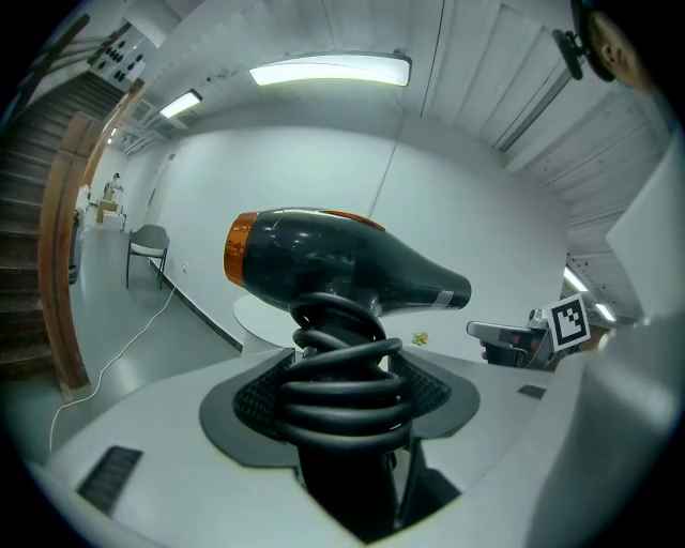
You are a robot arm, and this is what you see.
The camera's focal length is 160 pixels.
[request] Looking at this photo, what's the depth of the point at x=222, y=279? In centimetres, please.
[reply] 132.0 centimetres.
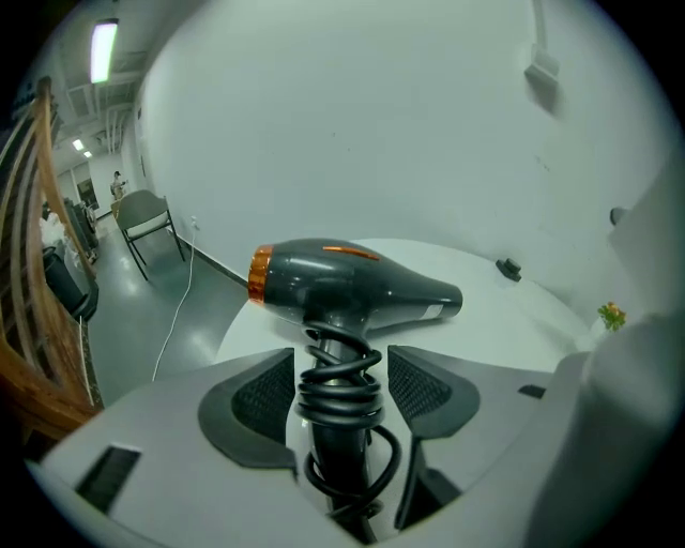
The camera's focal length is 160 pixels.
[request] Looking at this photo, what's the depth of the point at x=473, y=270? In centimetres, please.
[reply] 34.1 centimetres.
